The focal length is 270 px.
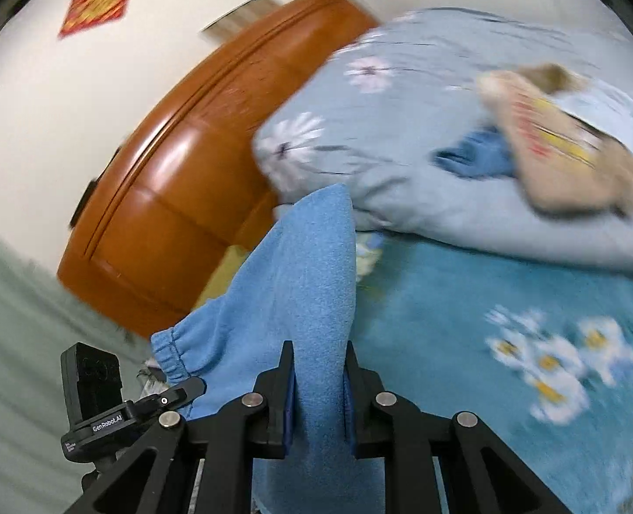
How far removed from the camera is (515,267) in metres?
0.298

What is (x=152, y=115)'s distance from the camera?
0.646 m

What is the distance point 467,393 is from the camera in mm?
261

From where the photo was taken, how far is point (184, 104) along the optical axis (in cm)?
67.9

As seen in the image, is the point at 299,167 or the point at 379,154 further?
the point at 299,167

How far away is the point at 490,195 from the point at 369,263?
265mm

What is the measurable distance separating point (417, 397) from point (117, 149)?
1.048 m

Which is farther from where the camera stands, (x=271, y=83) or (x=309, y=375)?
(x=271, y=83)

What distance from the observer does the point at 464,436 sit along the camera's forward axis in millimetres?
51

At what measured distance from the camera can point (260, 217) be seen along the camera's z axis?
2.815ft

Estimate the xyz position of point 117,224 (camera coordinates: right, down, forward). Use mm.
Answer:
(-591, -113, 638)

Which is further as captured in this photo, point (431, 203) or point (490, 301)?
point (431, 203)

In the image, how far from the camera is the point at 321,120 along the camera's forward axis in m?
0.601

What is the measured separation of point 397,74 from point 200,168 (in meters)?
0.633

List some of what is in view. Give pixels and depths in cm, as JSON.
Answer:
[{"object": "blanket", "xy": [469, 311], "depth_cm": 32.2}]

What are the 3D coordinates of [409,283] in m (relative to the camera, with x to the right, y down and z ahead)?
(0.154, 0.042, 0.424)

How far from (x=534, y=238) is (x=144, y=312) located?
0.951m

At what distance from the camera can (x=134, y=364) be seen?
814 mm
